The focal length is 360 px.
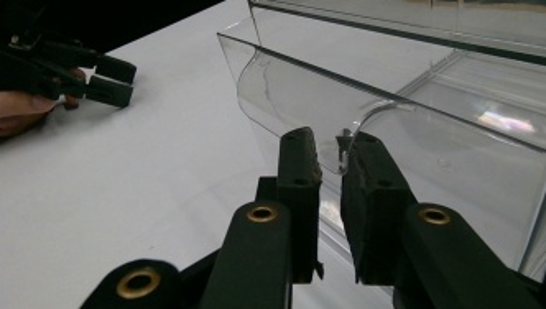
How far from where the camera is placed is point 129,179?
0.929 feet

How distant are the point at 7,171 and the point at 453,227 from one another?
38.8cm

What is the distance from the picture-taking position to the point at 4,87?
344 mm

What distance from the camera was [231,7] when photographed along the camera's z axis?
0.595 metres

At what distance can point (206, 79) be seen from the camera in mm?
394

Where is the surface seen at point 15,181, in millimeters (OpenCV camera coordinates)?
(-221, 23, 324)

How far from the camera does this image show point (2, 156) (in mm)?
366

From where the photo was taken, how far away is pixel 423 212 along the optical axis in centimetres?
7.1

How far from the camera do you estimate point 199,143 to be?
0.298 m

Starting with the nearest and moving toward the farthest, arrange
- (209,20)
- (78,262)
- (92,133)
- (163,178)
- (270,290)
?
(270,290) < (78,262) < (163,178) < (92,133) < (209,20)

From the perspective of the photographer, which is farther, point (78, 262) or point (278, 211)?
point (78, 262)

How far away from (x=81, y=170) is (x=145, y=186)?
7.8cm

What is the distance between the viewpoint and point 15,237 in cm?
26.4

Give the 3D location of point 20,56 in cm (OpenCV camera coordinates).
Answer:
(-22.4, -8.7, 33.2)

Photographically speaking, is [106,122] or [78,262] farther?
[106,122]

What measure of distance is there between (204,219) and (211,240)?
0.019m

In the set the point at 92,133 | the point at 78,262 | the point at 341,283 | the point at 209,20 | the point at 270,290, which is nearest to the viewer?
the point at 270,290

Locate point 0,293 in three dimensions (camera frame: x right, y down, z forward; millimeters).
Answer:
(-162, 83, 227)

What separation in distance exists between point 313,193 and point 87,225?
0.735 feet

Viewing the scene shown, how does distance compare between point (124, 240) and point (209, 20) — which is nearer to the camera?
point (124, 240)

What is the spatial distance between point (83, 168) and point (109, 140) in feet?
0.122

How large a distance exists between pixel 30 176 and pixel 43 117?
11.5 centimetres

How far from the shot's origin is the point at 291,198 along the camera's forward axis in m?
0.079
